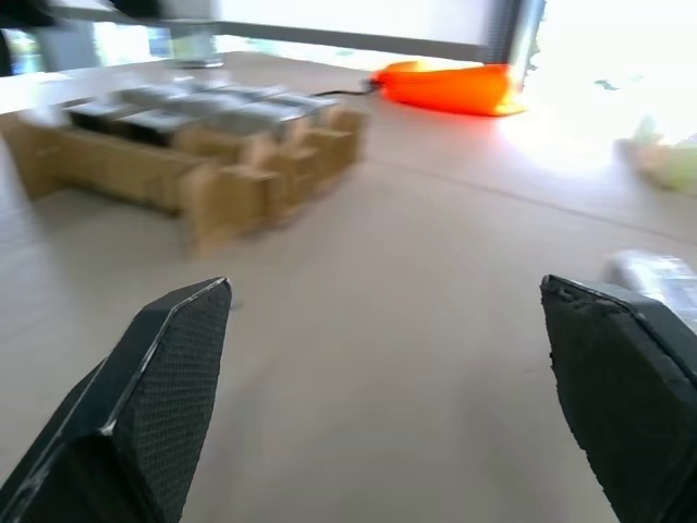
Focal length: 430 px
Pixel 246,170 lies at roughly 0.232 metres from the camera.
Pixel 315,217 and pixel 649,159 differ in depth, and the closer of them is pixel 315,217.
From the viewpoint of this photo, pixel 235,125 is 0.286 metres away.
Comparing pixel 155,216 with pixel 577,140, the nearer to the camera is pixel 155,216.
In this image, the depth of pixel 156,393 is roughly 0.064 metres.
